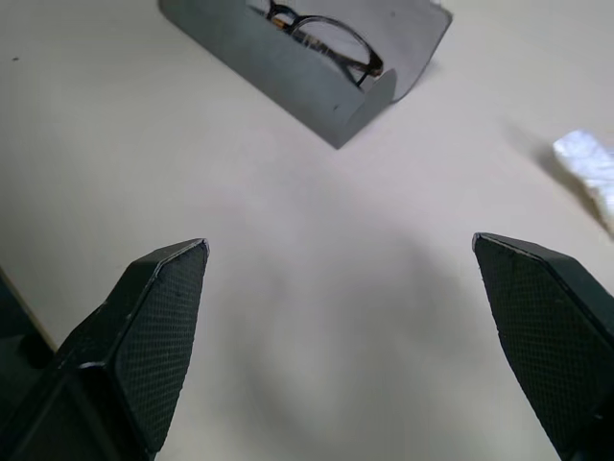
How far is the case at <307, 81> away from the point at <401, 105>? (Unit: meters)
0.074 meters
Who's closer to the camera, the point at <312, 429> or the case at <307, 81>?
the point at <312, 429>
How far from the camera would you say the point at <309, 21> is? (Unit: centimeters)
26.4 centimeters
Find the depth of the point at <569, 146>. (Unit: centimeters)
22.8 centimeters
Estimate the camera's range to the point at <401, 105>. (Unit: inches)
10.0 inches
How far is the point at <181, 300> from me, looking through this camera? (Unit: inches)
3.2 inches
